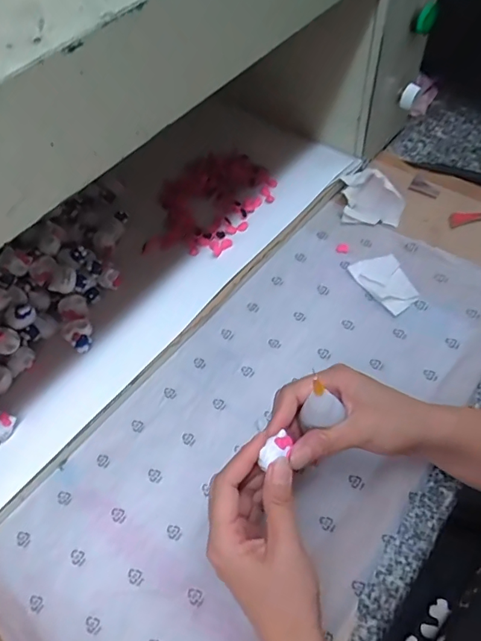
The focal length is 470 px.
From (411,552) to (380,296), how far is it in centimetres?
22.2

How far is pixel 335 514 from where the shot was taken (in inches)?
13.84

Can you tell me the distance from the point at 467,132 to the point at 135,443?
1.885 feet

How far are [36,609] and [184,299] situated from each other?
274 mm

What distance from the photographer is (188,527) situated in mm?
351

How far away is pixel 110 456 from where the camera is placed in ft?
1.269

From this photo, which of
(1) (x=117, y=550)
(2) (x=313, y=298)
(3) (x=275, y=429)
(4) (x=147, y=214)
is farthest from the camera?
(4) (x=147, y=214)

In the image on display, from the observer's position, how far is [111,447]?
39.2cm

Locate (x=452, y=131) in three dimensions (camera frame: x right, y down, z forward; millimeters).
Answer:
(282, -252, 621)

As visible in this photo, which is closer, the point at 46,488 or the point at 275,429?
the point at 275,429

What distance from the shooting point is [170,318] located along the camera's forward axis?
1.470ft

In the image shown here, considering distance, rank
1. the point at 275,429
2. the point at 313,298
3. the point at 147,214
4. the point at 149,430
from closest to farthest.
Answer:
the point at 275,429 < the point at 149,430 < the point at 313,298 < the point at 147,214

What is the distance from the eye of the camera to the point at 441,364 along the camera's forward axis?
411 millimetres

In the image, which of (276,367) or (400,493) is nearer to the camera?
(400,493)

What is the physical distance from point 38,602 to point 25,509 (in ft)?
0.220

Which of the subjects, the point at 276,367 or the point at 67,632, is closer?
the point at 67,632

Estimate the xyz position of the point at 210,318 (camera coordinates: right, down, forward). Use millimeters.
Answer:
(-29, -2, 444)

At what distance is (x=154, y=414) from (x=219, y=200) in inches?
9.57

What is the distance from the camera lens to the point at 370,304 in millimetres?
451

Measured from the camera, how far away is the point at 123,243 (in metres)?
0.484

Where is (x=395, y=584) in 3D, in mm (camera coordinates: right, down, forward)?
(111, 190, 335)

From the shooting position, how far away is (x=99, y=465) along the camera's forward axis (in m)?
0.383

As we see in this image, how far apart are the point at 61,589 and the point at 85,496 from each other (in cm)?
6.4
